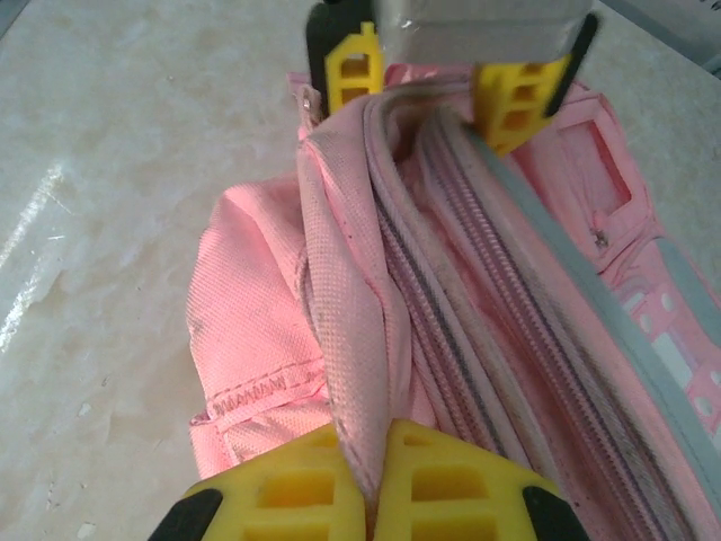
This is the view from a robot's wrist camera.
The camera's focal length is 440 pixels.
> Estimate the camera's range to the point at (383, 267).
9.5 centimeters
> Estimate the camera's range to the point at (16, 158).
24.0 centimeters
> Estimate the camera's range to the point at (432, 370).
10.3 centimeters
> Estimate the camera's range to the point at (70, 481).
20.8 centimeters
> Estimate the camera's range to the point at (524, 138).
18.0 centimeters
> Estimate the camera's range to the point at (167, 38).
29.8 centimeters
